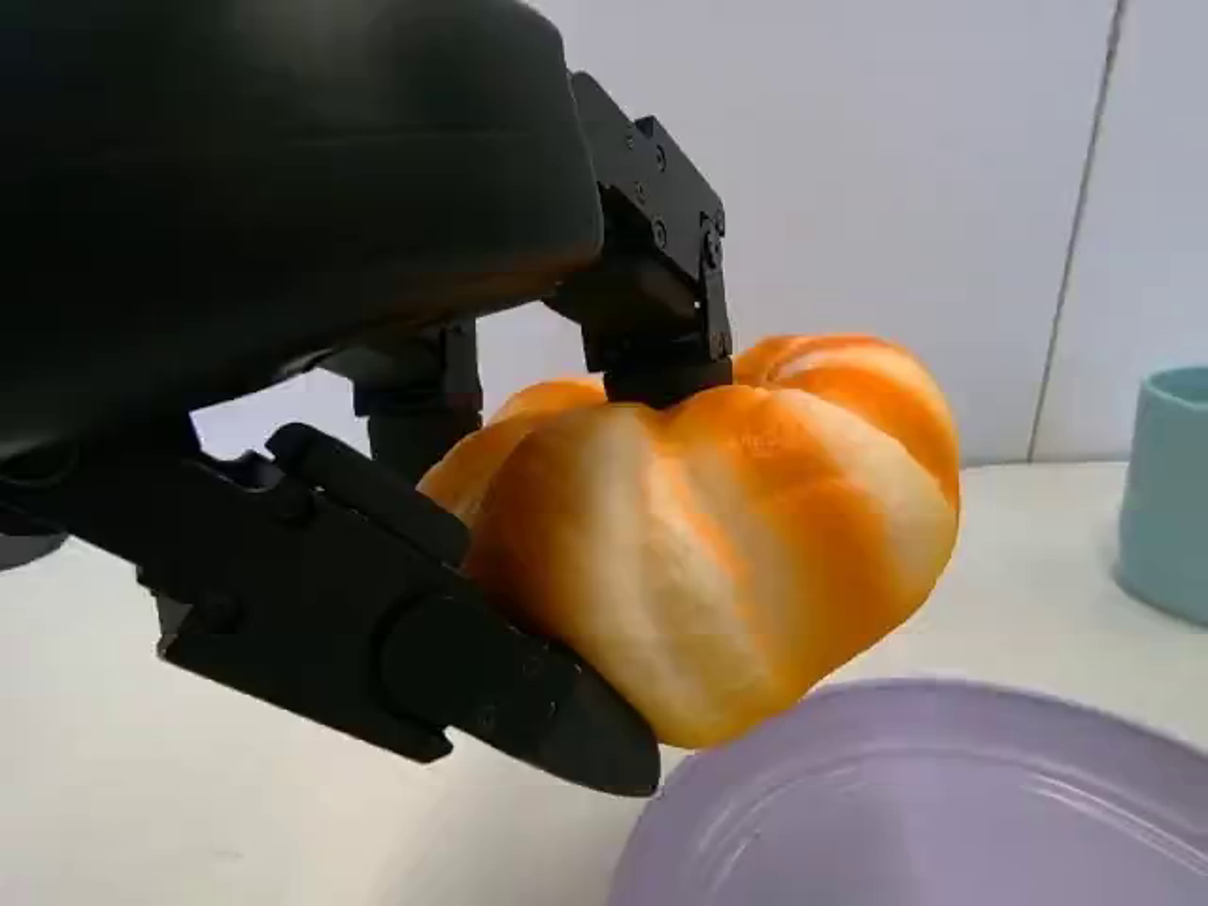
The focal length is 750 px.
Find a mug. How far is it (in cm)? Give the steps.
Location: (1163, 514)
Opposite edges: (1162, 372), (1162, 608)
Size in pixels = 608 - 372 = 236 px
Real size: about 10.4 cm
Distance from the camera = focal length * real size / size in pixels = 750 * 10.4 / 236 = 33.1 cm
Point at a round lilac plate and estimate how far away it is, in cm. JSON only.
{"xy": [895, 791], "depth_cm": 23.4}
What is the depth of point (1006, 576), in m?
0.356
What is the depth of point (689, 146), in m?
0.380
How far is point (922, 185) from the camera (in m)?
0.388
